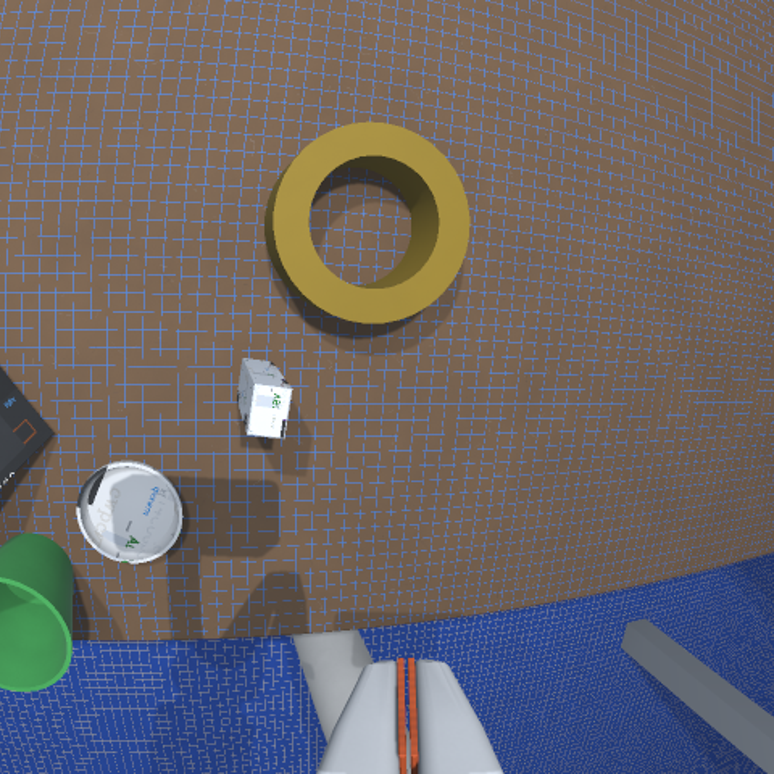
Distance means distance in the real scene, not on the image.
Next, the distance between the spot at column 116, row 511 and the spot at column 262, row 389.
154 millimetres
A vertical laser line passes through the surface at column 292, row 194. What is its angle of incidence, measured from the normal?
0°
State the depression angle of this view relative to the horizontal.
69°
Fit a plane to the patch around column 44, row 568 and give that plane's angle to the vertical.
8°
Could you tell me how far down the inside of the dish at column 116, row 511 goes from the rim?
12 millimetres
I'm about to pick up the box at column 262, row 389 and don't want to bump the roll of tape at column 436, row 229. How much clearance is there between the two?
43 millimetres
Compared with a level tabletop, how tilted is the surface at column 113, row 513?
0°
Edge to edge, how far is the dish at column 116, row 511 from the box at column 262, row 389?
66 millimetres
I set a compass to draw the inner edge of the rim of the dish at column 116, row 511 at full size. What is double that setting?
64 millimetres
